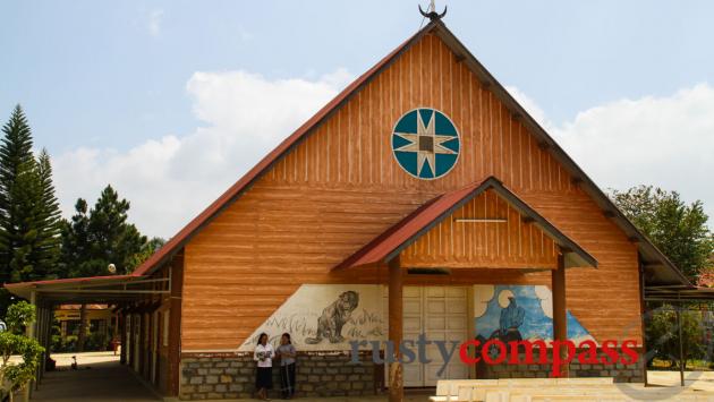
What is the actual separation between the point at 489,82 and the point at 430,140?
2.02 meters

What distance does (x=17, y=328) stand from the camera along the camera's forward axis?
1473 centimetres

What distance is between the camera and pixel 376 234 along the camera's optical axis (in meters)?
17.4

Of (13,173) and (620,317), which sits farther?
(13,173)

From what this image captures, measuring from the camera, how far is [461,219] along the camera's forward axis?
1473 cm

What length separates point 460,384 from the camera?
35.5 ft

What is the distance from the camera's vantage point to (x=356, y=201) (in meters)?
17.6

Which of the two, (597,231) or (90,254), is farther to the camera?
(90,254)

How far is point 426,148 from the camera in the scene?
18219mm

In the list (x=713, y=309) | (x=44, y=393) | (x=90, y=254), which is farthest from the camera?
(x=90, y=254)

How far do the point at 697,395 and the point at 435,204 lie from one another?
257 inches

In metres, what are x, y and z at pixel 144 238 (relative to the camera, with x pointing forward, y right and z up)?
(53.47, -14.48, -2.55)

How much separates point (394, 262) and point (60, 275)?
134 feet

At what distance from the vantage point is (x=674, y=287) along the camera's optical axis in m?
19.5

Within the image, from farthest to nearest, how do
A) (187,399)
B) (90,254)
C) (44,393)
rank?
(90,254), (44,393), (187,399)

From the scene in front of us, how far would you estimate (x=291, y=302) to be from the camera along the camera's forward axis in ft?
54.7

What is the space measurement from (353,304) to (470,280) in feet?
9.30

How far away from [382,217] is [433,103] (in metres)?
3.05

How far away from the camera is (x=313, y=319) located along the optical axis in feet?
55.1

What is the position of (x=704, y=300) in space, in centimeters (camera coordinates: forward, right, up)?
(2062, 913, -262)

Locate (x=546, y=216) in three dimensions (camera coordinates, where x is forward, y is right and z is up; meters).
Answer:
(18.58, 4.49, -0.38)

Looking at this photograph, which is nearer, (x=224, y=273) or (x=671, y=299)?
(x=224, y=273)

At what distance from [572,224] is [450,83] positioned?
447cm
